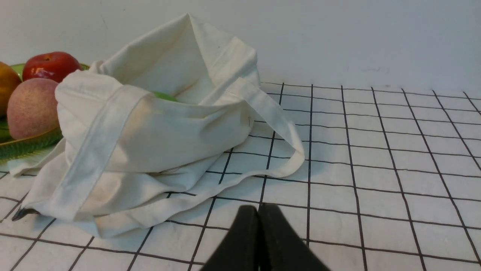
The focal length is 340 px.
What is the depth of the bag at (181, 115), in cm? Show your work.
True size ≈ 23.4 cm
Opposite edges: (41, 168), (259, 86)
Apparent size = √((259 - 41)² + (168 - 86)²) = 233 px
Distance = focal length × true size / apparent size = 340 × 23.4 / 233 = 34.1 cm
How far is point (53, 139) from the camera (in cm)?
38.4
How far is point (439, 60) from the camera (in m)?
0.556
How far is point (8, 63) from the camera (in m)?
0.612
